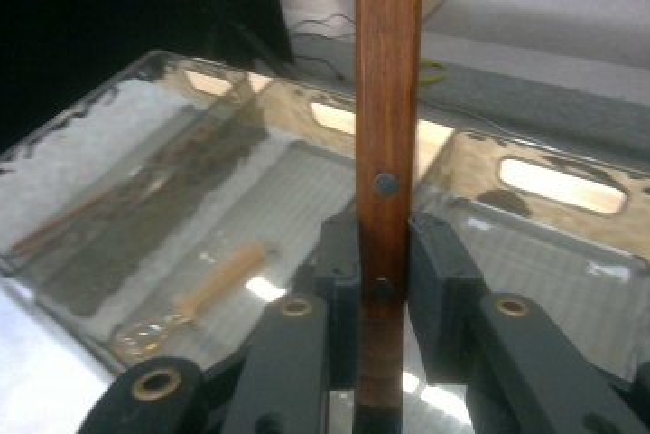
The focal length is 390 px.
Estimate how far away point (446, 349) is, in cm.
7.1
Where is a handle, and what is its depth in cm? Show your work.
Location: (246, 257)
Opposite edges: (179, 314), (260, 245)
Size in the image = sqrt((260 - 179)**2 + (314 - 245)**2) = 106 px
Real size ~ 8.3 cm
Distance from the camera = focal length * real size / size in the image = 390 * 8.3 / 106 = 30.5 cm
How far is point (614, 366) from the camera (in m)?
0.245
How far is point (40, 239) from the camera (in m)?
0.391
